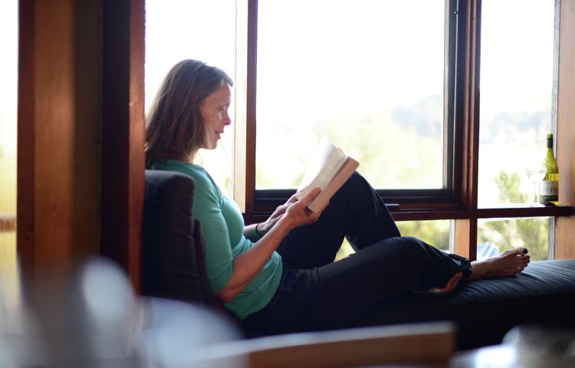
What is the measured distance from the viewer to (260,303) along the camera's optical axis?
1816mm

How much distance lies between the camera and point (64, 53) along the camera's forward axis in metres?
1.46

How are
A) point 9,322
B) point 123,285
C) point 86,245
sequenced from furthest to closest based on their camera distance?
1. point 86,245
2. point 123,285
3. point 9,322

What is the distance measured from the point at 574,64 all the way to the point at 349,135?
138cm

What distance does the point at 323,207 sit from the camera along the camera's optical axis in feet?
6.06

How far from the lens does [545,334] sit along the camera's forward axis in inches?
27.7

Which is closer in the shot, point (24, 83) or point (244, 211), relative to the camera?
point (24, 83)

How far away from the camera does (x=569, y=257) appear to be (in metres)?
3.41

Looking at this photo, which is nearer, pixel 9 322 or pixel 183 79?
pixel 9 322

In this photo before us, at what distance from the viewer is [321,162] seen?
6.34ft

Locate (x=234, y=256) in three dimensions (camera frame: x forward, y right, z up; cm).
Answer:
(180, -16, -21)

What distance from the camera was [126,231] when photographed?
1491mm

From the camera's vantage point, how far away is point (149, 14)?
8.54 feet

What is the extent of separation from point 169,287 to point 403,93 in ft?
6.70

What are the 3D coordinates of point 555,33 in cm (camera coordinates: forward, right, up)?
(352, 155, 87)

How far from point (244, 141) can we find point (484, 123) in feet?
4.76

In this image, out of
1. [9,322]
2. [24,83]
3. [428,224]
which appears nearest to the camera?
[9,322]

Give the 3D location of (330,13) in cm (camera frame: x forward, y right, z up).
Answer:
(297, 21, 84)

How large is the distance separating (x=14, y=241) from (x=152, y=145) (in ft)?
1.90

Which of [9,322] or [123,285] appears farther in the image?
[123,285]

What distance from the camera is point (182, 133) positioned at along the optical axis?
1835mm

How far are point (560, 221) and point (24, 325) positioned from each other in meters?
3.29

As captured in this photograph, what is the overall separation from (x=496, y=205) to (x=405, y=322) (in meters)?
1.70
